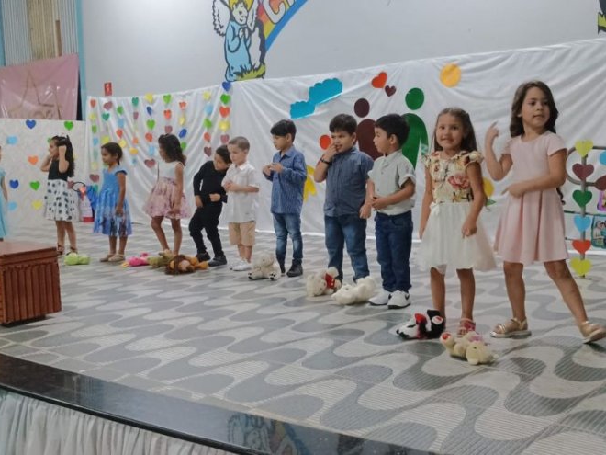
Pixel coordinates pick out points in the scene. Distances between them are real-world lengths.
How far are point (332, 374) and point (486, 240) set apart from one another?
115 cm

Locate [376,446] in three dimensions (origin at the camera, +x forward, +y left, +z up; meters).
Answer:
(1.92, -0.23, -0.67)

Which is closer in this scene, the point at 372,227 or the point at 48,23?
the point at 372,227

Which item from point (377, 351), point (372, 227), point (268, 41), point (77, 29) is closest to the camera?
point (377, 351)

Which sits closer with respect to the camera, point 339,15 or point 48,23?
point 339,15

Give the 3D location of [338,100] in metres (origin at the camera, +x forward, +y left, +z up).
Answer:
(7.71, -0.43, 1.55)

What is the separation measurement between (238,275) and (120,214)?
58.9 inches

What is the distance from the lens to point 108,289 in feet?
16.4

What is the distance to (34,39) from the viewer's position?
12728 millimetres

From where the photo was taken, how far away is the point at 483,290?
15.1 ft

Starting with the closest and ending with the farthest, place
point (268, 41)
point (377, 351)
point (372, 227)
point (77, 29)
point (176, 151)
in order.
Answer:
1. point (377, 351)
2. point (176, 151)
3. point (372, 227)
4. point (268, 41)
5. point (77, 29)

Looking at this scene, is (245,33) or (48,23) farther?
(48,23)

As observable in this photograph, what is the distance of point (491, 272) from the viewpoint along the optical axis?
528 centimetres

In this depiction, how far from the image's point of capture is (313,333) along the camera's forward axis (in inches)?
141

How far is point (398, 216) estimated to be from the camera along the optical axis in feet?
13.0

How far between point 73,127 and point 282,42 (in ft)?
13.6

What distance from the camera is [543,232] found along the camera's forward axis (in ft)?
10.4

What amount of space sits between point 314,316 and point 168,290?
1477 millimetres

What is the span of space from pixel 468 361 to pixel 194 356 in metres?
1.36

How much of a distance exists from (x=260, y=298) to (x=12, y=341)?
1634mm

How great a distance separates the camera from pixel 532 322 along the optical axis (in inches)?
145

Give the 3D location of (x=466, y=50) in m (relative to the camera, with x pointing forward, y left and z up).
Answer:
(6.99, -1.82, 1.97)

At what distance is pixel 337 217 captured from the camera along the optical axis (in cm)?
460
